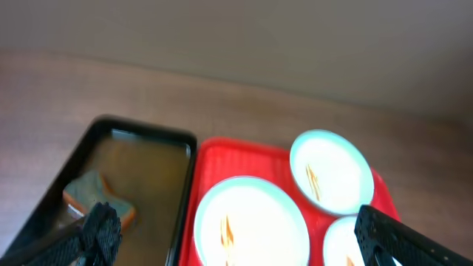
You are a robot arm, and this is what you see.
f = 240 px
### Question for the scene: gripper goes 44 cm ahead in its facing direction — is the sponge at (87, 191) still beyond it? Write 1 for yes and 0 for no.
0

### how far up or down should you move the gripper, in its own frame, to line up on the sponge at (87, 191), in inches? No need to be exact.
Down: 6 in.

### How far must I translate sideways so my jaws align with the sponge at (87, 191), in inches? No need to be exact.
Left: 8 in.

